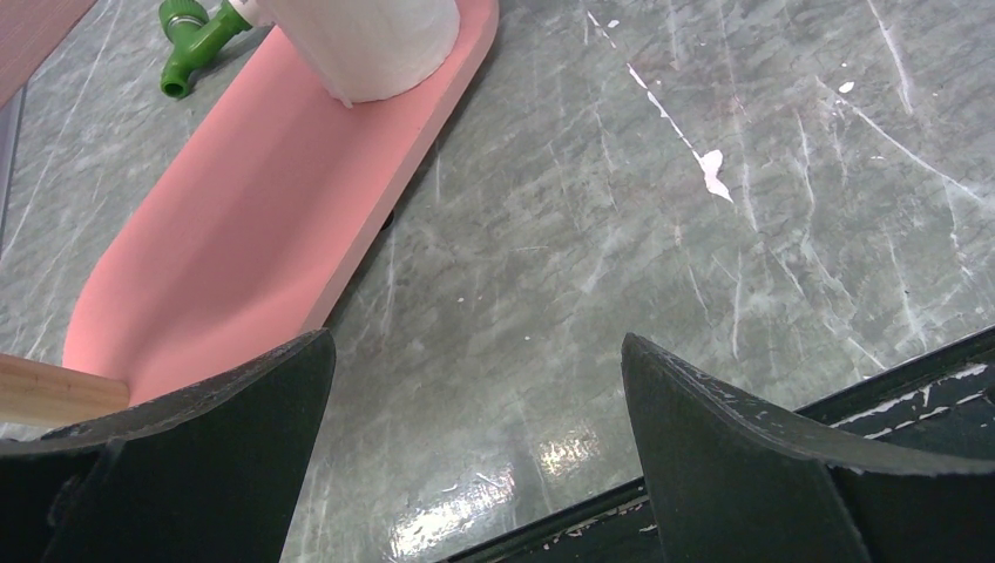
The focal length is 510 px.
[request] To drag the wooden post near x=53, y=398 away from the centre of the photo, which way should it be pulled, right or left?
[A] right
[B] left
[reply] [B]
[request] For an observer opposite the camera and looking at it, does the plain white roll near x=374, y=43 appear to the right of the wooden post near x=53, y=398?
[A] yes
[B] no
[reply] [B]
